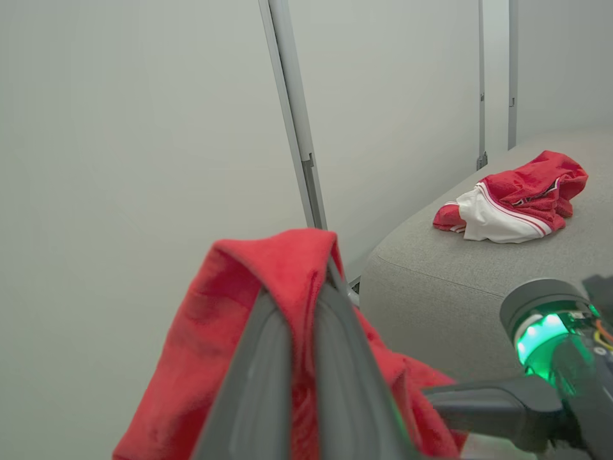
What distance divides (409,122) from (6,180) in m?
1.011

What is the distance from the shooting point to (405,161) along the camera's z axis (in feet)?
3.416

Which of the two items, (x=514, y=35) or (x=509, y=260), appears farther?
(x=514, y=35)

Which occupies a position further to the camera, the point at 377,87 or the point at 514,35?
the point at 514,35

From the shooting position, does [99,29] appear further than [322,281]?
Yes

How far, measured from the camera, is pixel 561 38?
1.041 meters

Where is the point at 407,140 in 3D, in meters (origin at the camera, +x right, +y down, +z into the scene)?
(0.337, -0.300, 1.030)

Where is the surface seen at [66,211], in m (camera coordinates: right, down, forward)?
(-0.348, -0.027, 0.445)

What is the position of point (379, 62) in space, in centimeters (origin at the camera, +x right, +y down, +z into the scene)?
(20.8, -47.9, 86.9)

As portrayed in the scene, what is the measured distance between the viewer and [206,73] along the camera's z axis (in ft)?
1.814

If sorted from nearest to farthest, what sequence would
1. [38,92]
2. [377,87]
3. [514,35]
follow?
[38,92] → [377,87] → [514,35]

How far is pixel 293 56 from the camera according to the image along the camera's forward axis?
2.213 feet

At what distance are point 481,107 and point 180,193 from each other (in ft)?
4.661

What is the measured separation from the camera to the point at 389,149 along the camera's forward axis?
38.12 inches

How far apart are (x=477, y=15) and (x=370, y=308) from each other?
136.5 centimetres

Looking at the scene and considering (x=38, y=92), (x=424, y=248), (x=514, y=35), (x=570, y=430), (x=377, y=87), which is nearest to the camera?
(x=570, y=430)

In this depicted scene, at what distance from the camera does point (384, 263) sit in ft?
1.867

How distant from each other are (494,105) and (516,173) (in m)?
1.087

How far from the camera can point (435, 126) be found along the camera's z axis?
113.9 centimetres

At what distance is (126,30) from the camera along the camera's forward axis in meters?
0.457

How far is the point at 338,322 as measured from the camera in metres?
0.070

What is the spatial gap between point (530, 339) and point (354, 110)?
787mm

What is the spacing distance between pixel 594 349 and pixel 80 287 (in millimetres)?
579
